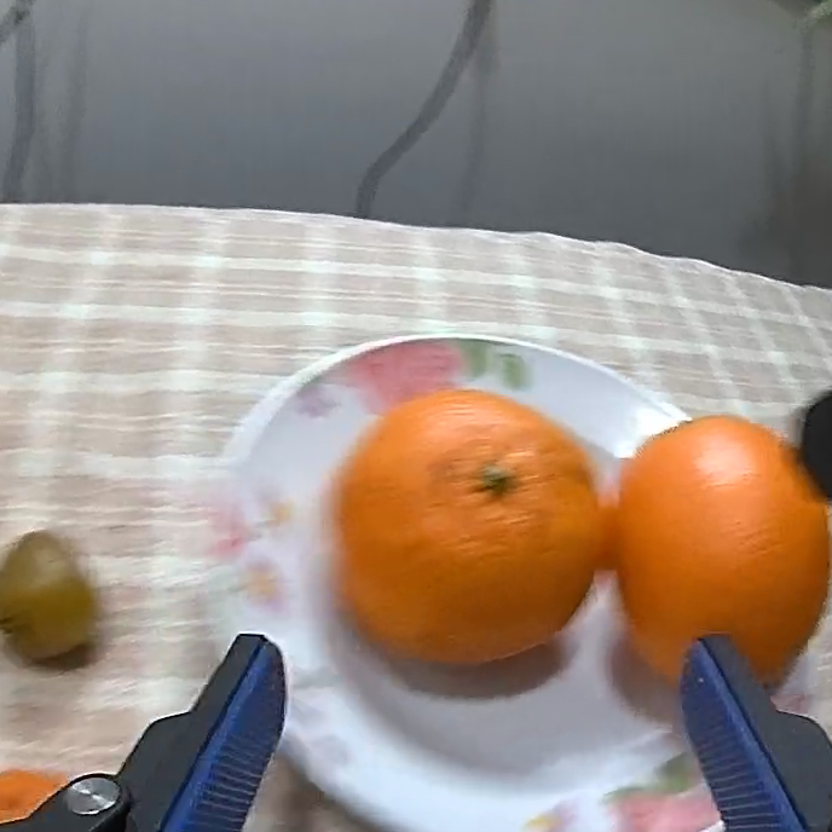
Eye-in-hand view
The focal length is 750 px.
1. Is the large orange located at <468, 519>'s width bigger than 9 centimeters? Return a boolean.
False
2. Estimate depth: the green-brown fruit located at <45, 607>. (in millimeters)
158 millimeters
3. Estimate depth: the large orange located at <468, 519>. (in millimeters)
168 millimeters
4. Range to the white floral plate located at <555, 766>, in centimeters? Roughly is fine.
18 centimeters
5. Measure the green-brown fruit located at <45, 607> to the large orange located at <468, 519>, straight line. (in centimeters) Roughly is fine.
11 centimeters
